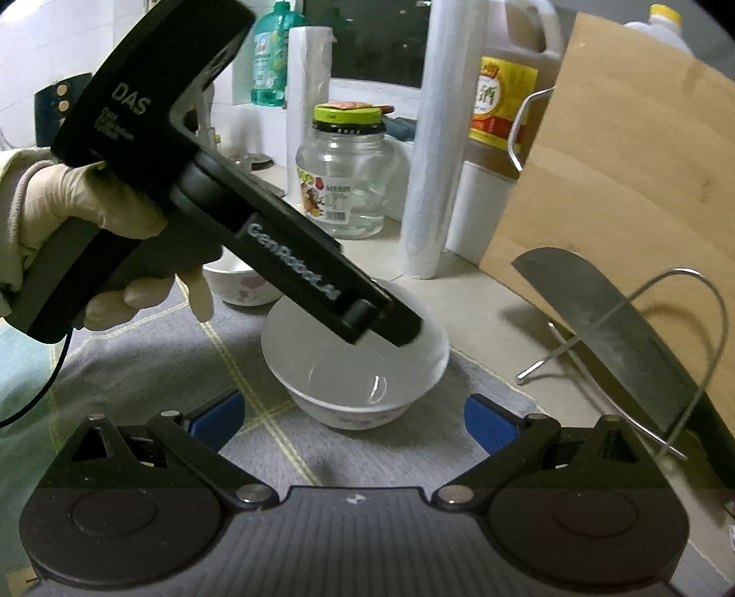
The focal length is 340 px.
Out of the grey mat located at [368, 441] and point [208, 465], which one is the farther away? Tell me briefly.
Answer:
Looks like the grey mat located at [368, 441].
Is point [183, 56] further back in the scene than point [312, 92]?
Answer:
no
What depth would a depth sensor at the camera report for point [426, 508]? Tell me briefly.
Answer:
Point [426, 508] sits about 4.9 cm away.
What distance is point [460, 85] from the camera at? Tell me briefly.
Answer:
I'd estimate 22.6 cm.
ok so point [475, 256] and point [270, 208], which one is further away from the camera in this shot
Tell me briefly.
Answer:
Point [475, 256].
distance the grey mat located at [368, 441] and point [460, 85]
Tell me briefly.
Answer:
I'd say 28.3 cm.
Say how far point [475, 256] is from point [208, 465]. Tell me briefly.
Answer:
Approximately 36.7 cm.
